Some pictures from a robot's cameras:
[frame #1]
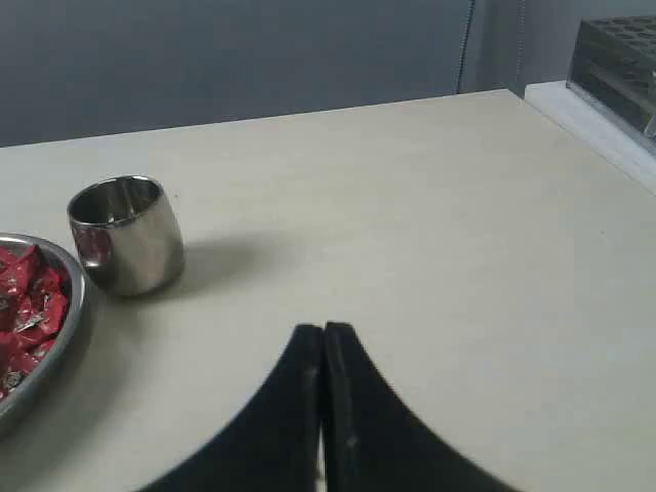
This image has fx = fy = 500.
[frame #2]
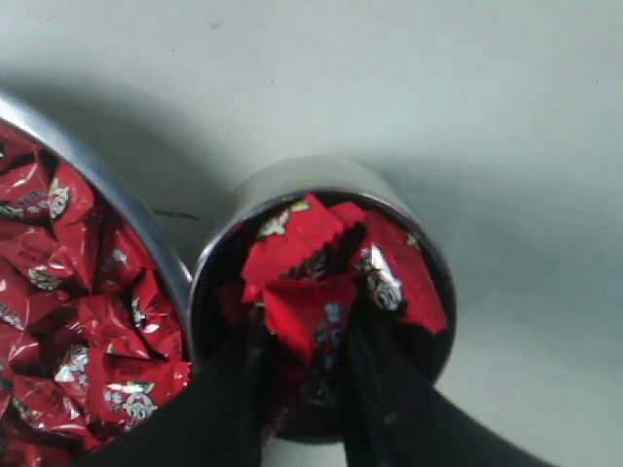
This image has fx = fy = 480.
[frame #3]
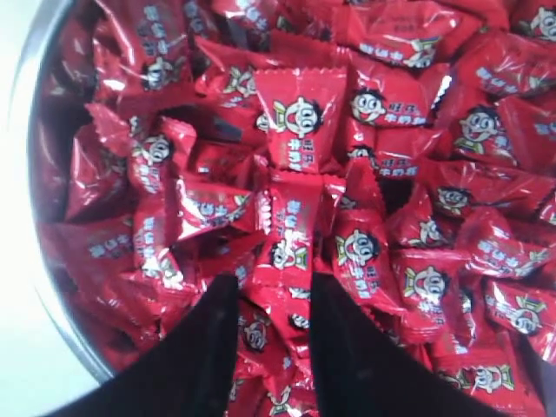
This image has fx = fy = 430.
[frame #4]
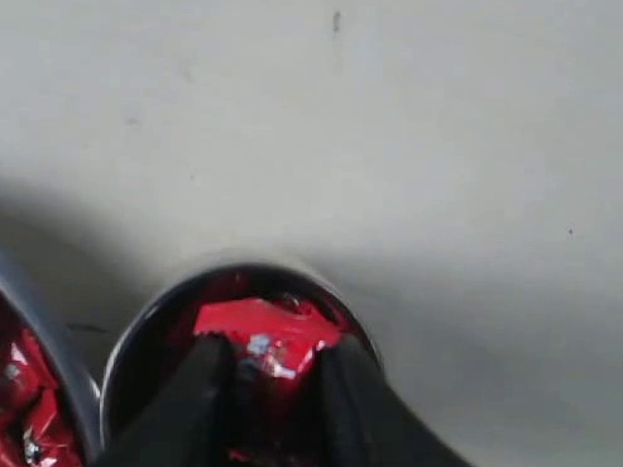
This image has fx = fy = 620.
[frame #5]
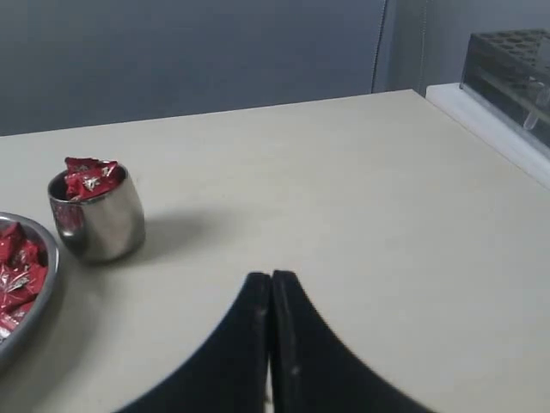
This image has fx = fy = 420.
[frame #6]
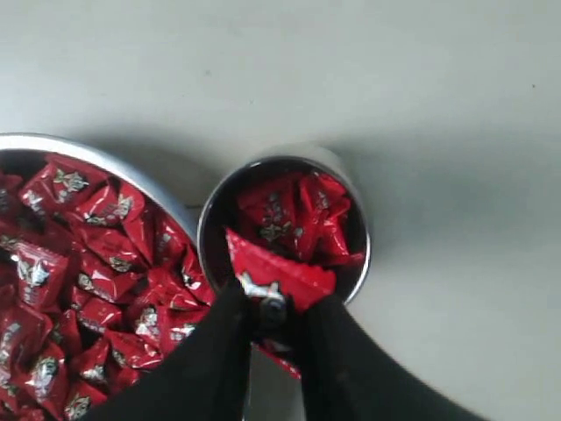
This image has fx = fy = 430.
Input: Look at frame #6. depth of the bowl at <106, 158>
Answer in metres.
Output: 0.210
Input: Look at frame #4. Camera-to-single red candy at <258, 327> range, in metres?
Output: 0.109
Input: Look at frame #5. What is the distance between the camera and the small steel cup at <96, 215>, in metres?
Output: 0.357
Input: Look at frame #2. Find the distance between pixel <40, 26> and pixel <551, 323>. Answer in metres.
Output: 0.234
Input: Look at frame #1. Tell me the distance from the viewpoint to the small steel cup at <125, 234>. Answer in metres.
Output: 0.356
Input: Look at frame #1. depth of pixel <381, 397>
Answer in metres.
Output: 0.084
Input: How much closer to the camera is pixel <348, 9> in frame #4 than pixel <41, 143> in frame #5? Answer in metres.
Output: 0.382
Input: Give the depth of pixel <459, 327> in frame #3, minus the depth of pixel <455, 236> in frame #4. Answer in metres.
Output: -0.073
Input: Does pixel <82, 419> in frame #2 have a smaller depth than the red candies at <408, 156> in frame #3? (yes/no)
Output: No
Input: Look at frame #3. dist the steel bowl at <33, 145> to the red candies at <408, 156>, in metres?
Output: 0.130
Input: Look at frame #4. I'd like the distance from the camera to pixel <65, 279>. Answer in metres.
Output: 0.213
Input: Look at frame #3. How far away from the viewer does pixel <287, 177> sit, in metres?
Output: 0.156
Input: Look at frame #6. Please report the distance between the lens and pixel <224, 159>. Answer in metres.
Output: 0.240
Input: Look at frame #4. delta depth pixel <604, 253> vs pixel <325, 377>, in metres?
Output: 0.146
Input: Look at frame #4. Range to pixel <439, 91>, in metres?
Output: 0.235
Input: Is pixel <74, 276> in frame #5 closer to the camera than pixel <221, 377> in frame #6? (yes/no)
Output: No
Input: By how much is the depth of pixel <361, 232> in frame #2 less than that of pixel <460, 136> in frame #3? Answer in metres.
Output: 0.046
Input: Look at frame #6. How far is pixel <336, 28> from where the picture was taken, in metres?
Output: 0.223
